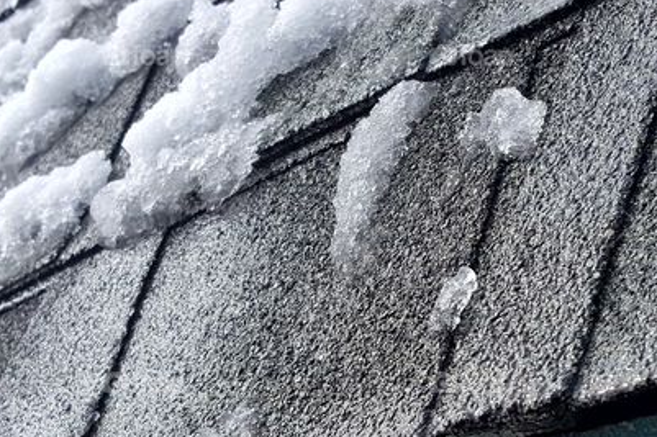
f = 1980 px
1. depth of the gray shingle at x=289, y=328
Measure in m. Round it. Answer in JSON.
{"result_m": 0.52}
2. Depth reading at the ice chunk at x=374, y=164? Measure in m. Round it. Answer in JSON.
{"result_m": 0.52}
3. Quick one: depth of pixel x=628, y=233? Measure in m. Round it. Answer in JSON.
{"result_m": 0.43}
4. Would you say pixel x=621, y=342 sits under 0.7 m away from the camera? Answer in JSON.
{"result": true}
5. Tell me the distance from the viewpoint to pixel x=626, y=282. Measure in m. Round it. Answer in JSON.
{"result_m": 0.42}
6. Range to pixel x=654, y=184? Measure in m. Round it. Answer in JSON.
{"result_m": 0.43}
